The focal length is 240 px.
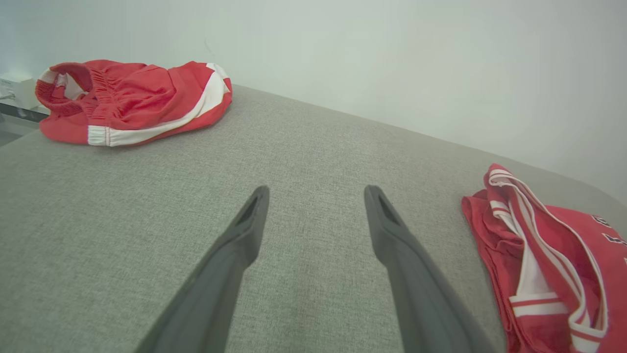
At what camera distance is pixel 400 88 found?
592 mm

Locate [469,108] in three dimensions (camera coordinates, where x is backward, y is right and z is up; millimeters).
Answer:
(-602, 398, 206)

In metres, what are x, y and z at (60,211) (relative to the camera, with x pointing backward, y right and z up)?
(-0.177, -0.200, -0.019)

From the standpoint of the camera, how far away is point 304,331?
15.6cm

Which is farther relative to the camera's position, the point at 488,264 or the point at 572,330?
the point at 488,264

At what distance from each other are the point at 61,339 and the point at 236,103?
0.331 metres

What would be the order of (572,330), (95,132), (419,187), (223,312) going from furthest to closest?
(419,187)
(95,132)
(572,330)
(223,312)

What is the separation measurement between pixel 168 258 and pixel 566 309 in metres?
0.297

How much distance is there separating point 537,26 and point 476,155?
349 mm

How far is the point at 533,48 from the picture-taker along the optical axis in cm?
51.5

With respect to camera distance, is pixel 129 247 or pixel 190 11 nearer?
pixel 129 247

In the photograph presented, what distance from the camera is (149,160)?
0.231 m

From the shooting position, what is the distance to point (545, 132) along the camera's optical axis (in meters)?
0.616

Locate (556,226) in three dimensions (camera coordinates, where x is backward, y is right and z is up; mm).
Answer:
(-218, 231, -37)

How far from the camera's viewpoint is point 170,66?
0.608 metres

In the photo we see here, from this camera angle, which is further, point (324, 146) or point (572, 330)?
point (324, 146)

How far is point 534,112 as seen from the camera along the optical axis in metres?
0.590

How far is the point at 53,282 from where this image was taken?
5.64 inches

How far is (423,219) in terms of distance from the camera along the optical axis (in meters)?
0.246

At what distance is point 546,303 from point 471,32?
57.8 centimetres

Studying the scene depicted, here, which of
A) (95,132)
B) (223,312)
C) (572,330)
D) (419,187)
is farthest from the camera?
(419,187)

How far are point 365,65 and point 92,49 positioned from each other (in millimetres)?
722

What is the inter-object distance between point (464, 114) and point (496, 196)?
468 mm
